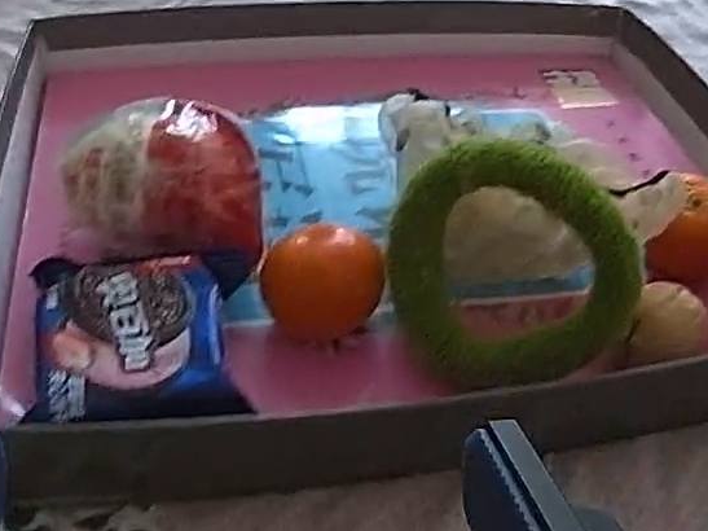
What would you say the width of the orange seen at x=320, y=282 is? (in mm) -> About 39 millimetres
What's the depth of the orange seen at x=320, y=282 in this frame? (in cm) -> About 23.6 centimetres
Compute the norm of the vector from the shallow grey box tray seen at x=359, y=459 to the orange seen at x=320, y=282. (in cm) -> About 5.5 centimetres
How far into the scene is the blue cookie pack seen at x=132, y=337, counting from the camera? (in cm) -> About 22.0 centimetres
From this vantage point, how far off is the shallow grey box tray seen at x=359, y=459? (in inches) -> About 8.1 inches
